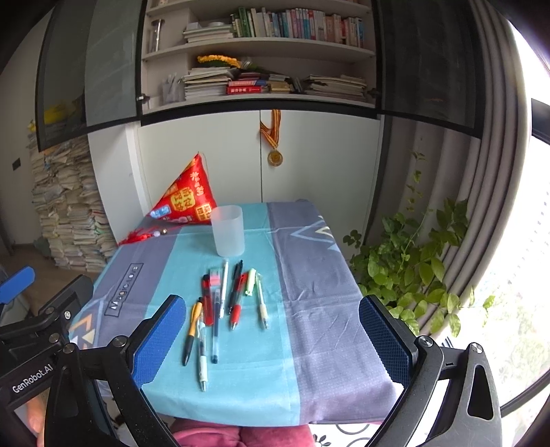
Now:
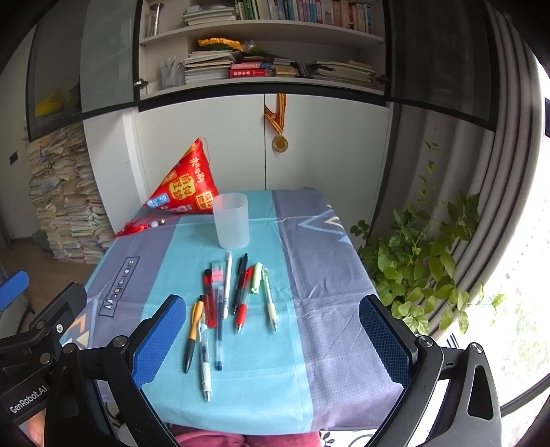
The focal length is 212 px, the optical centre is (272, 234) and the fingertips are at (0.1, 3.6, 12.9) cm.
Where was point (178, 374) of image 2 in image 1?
[177, 366]
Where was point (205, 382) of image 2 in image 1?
[201, 373]
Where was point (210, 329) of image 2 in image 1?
[208, 327]
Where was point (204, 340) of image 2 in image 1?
[202, 337]
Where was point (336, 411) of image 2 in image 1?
[322, 403]
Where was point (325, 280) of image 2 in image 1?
[313, 284]
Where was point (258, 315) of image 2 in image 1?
[251, 314]
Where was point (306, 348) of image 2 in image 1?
[294, 344]
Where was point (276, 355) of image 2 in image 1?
[267, 349]
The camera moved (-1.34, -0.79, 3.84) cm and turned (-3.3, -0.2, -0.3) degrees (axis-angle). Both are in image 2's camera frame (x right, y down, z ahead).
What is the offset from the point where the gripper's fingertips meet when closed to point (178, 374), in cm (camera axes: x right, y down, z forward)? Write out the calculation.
Match in image 1: (177, 366)
Lens distortion: too large to triangulate
Depth ≈ 21.7 cm
Right of the camera ≈ -12.6 cm
Down from the camera ≈ 18.7 cm
From the fingertips = (right, down, depth) - fingertips = (-12.6, 18.7, 21.7) - (0.1, 3.6, 12.9) = (-12.7, 15.1, 8.8) cm
Between the fingers? no
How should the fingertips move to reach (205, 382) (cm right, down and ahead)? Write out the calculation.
Match in image 1: (201, 373)
Lens distortion: too large to triangulate
Depth ≈ 20.7 cm
Right of the camera ≈ -8.4 cm
Down from the camera ≈ 18.3 cm
From the fingertips = (right, down, depth) - fingertips = (-8.4, 18.3, 20.7) - (0.1, 3.6, 12.9) = (-8.5, 14.7, 7.8) cm
Between the fingers? no
